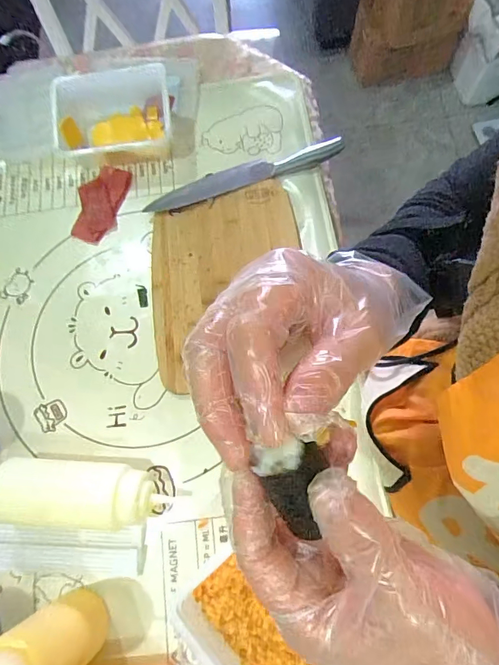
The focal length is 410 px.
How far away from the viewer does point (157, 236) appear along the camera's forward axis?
0.561 meters

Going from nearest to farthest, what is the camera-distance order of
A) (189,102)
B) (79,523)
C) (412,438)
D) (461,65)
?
(412,438) < (79,523) < (189,102) < (461,65)

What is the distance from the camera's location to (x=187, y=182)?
58.9 cm

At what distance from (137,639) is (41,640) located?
0.133 metres

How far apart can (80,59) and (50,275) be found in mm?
378

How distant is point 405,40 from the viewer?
4.989 feet

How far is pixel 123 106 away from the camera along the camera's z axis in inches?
24.16

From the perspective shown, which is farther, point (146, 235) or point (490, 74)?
point (490, 74)

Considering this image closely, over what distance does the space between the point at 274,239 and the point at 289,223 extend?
3.0cm

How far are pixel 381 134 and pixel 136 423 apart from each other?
60.14 inches

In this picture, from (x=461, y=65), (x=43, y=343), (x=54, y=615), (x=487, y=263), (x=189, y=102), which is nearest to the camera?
(x=487, y=263)

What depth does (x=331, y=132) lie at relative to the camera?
1.561 meters

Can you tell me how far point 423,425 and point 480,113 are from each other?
5.325 ft

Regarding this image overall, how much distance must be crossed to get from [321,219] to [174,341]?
10.04 inches

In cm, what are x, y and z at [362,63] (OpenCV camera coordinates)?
(42.5, -101.4, 156.3)

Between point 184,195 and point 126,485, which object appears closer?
point 126,485

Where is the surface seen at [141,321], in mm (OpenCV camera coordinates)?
(-140, -14, 537)

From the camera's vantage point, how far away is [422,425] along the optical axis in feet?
1.120

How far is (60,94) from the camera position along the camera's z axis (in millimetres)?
582

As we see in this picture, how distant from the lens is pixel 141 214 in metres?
0.570

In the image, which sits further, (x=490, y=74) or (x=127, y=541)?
(x=490, y=74)

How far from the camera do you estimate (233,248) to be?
542 mm

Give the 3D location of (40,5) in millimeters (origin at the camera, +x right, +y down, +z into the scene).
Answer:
(-425, -665, 841)
